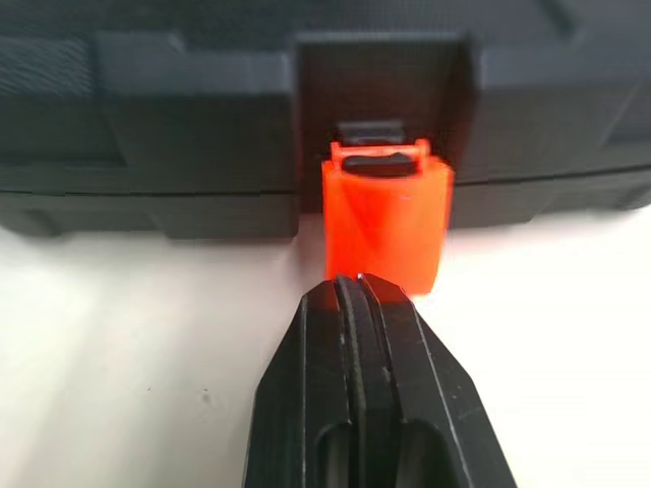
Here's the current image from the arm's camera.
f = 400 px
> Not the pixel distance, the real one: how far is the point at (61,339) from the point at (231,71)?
81 millimetres
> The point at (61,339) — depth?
102 millimetres
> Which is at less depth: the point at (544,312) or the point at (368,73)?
The point at (368,73)
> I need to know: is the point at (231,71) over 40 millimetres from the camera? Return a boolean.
True
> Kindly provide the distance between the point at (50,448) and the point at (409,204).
95 millimetres
